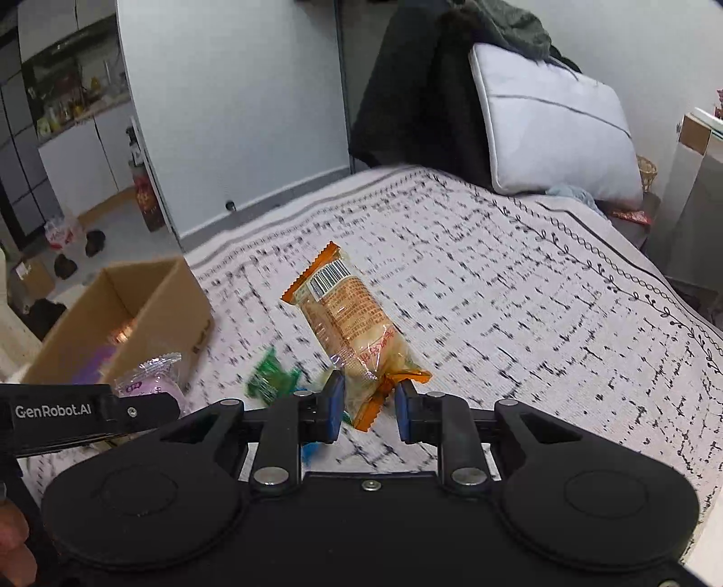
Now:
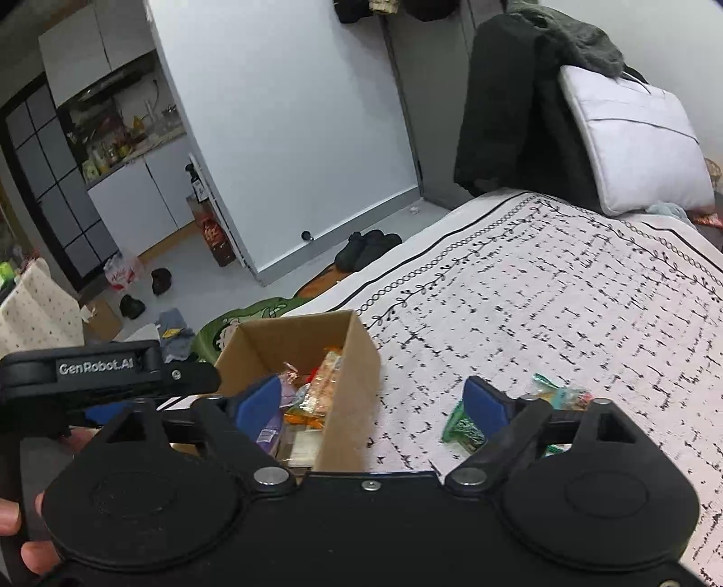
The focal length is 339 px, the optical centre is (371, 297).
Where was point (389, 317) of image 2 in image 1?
[239, 274]
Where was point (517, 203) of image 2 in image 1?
[403, 176]
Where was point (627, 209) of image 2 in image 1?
[522, 189]
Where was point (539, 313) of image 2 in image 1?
[382, 279]
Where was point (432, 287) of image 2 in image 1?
[286, 248]
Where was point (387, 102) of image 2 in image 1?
[328, 80]
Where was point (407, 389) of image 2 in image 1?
[230, 341]
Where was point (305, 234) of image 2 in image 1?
[230, 204]
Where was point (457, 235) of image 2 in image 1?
[330, 203]
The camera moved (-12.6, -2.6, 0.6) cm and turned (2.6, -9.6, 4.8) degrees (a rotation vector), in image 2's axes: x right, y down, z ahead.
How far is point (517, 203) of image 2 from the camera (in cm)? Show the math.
Match in image 1: (403, 176)
Lens distortion: too large to triangulate
Estimated depth ≈ 54.7 cm
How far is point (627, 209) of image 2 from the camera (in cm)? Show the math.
Match in image 1: (522, 189)
Lens distortion: too large to triangulate
Estimated depth ≈ 42.4 cm
